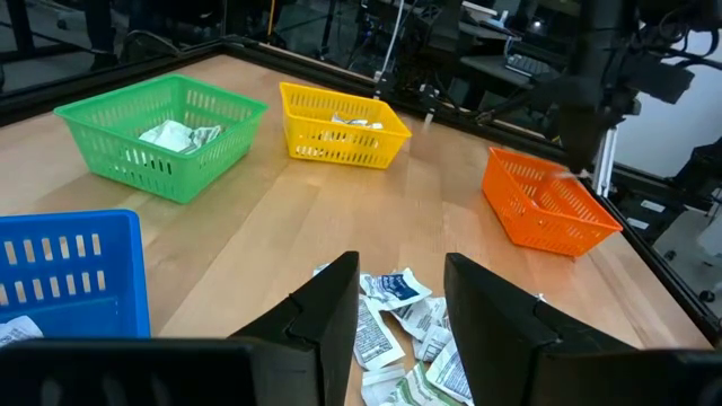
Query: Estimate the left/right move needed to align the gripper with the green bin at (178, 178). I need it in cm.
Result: left by 16.0
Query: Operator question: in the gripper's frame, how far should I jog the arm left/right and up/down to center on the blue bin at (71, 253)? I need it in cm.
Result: left by 17.4 and down by 3.8
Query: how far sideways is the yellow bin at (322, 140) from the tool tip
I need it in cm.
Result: left by 6.0
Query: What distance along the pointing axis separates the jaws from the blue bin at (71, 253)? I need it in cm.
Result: 8.4
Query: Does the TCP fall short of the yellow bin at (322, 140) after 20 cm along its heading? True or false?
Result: true
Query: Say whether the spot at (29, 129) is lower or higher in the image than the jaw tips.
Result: higher
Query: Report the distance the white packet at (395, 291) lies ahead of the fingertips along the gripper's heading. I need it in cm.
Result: 14.5
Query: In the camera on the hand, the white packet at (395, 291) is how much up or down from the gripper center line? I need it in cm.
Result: down by 10.1
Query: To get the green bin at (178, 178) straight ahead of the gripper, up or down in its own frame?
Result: down
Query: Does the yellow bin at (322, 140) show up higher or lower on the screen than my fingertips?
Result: higher
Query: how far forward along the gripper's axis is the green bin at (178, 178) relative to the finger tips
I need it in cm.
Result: 18.6
